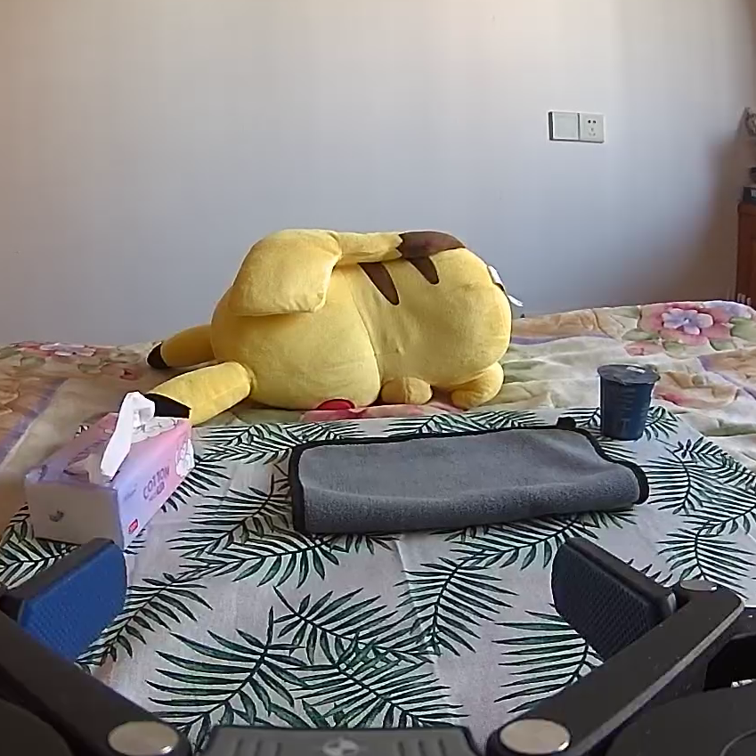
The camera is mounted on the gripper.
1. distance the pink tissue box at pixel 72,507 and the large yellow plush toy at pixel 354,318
Approx. 429 mm.
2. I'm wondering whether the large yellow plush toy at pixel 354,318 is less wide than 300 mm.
Yes.
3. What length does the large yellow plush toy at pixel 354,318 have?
Approx. 445 mm.
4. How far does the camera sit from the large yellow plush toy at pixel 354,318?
Approx. 786 mm.
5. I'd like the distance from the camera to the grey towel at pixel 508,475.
Approx. 548 mm.
